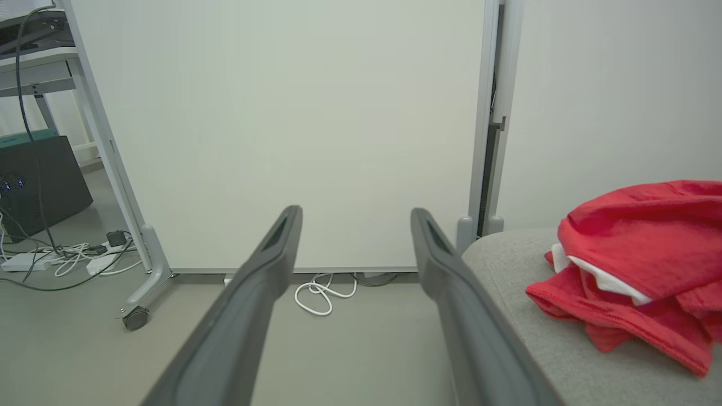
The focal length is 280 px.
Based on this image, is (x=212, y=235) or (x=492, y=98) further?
(x=212, y=235)

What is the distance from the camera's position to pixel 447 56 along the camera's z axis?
59.5 cm

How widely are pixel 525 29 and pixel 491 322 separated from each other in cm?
70.6

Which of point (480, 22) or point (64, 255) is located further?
point (64, 255)

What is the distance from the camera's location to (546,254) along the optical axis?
0.346 m

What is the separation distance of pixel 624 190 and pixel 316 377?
646 mm

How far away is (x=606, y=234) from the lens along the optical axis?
27.4cm

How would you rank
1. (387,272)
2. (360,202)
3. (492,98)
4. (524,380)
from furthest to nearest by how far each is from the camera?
1. (387,272)
2. (360,202)
3. (492,98)
4. (524,380)

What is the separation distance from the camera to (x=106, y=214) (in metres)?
1.679

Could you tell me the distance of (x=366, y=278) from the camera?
35.60 inches

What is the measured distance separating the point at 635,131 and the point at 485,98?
0.365 m

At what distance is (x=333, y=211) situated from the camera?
77.3 cm

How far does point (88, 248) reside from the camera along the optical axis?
3.787ft

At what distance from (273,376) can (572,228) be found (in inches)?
25.63

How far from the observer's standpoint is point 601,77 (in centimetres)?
57.6

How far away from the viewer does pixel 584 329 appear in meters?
0.259

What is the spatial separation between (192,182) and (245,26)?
43.6cm

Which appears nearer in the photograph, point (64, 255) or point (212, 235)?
point (212, 235)

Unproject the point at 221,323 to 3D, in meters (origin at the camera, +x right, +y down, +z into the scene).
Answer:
(-0.031, 0.028, 0.063)

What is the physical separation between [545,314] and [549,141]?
509 millimetres

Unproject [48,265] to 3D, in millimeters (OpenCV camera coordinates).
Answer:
(-1320, 267, 1112)

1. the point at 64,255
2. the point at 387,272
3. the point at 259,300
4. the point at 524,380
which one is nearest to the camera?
the point at 524,380

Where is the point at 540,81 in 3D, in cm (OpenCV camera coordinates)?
(40.3, -26.8, 59.4)
